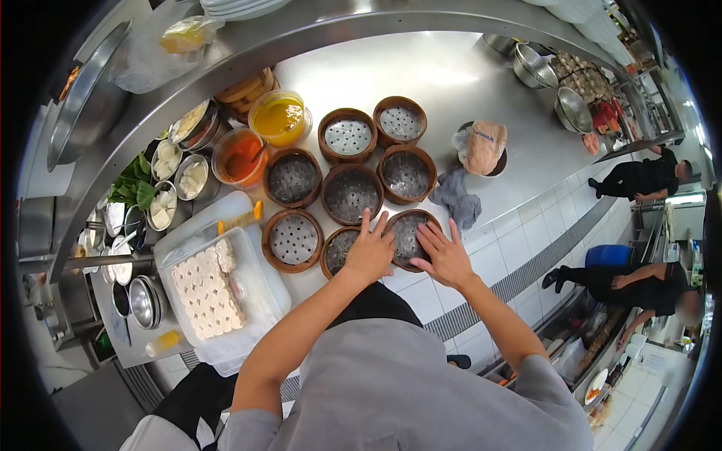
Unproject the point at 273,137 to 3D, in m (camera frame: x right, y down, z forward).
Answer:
(-0.229, -0.250, 0.486)

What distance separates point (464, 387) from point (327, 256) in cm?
40.5

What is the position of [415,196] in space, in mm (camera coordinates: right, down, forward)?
(117, -110, 560)

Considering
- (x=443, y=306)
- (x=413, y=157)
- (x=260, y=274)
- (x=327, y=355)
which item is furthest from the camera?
(x=443, y=306)

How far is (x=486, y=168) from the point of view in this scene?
1.717 feet

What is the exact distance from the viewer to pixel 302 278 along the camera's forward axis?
545mm

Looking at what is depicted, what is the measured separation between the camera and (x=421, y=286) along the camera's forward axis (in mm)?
1475

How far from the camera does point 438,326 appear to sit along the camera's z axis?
137.2cm

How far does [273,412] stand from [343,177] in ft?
1.628

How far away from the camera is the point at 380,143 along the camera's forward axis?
58.8cm

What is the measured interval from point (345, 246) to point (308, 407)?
362 millimetres

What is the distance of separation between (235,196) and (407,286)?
46.57 inches

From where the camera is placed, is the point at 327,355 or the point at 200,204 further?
the point at 200,204

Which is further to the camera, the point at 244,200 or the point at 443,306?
the point at 443,306

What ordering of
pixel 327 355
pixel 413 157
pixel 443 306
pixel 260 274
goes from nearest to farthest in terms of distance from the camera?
1. pixel 327 355
2. pixel 260 274
3. pixel 413 157
4. pixel 443 306

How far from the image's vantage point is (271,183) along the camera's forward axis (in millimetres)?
517

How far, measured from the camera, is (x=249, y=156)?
511 mm

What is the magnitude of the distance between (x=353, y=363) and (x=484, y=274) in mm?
1430

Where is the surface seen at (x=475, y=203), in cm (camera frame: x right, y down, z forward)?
(29.1, -10.0, 57.3)

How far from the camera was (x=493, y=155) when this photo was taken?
51.6cm

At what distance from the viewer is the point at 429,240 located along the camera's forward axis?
1.722 ft

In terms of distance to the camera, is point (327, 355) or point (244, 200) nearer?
point (327, 355)

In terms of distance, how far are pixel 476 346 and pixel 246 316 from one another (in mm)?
1557
